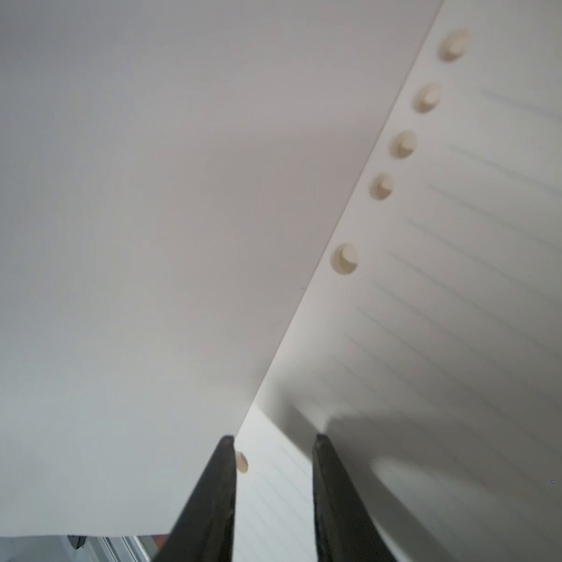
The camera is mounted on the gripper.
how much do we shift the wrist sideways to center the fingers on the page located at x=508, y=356 Right by 4.7 cm.
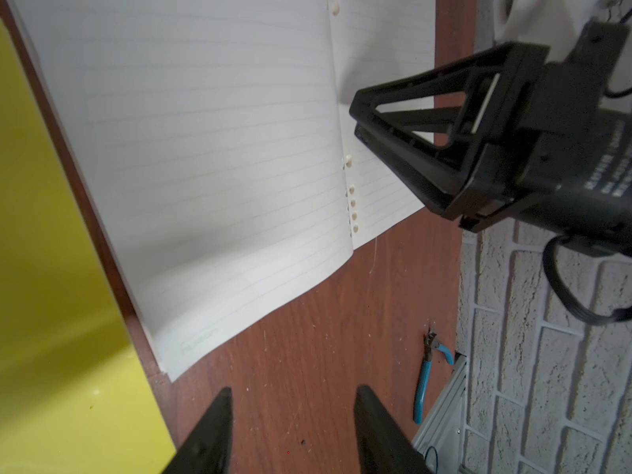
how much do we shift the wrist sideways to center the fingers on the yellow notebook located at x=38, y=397 Left by 9.2 cm.
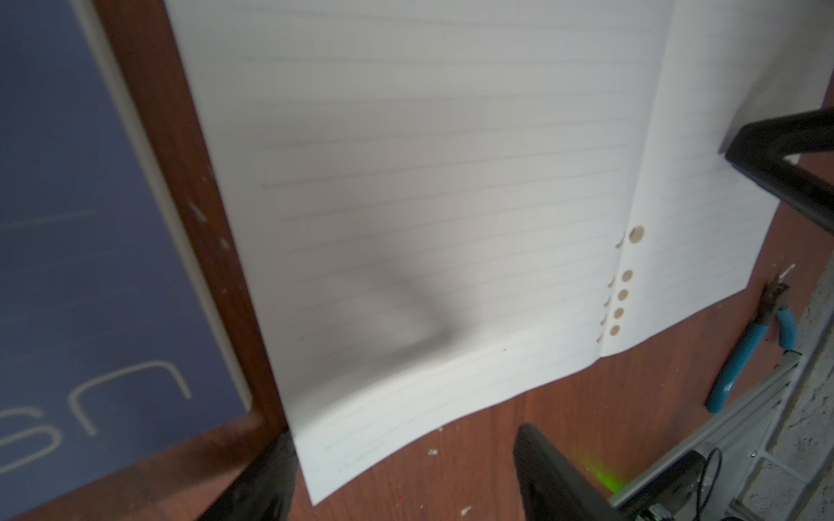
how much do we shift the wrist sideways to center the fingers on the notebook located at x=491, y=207 Right by 2.6 cm.
